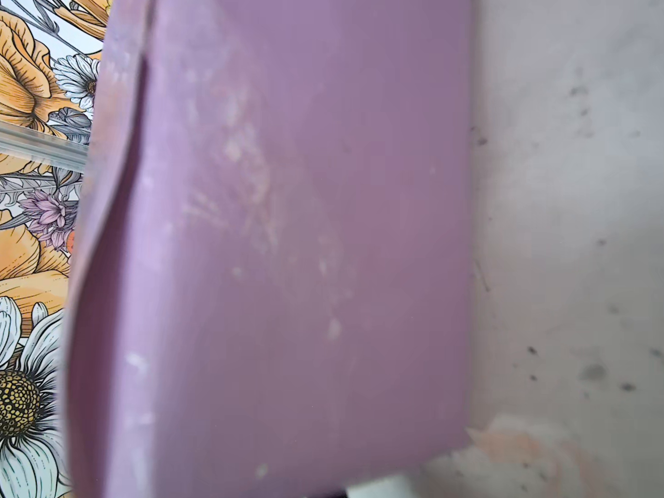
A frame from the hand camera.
### What's the depth to the spot at (539, 437)? Use millimetres. Format: JSON
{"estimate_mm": 70}

### How far is the spot at (547, 407) away from the spot at (526, 193)? Use millimetres. Format: JSON
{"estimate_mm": 46}

### I want to know how far the spot at (473, 479) is from the camera. Use millimetres. Format: JSON
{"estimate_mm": 78}

### What's the camera's distance to the spot at (526, 193)? Use millimetres. Format: JSON
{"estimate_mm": 79}

### the spot at (587, 115) further than 40 millimetres from cam
Format: JSON
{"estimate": true}

### i need the depth for the spot at (499, 158)
Use millimetres. Format: JSON
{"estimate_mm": 84}

### Compute the depth of the spot at (498, 127) in camera coordinates. Use millimetres. Format: JSON
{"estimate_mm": 85}

### How far is the spot at (587, 115) away from the spot at (498, 127)? Use millimetres. Format: JSON
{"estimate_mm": 17}

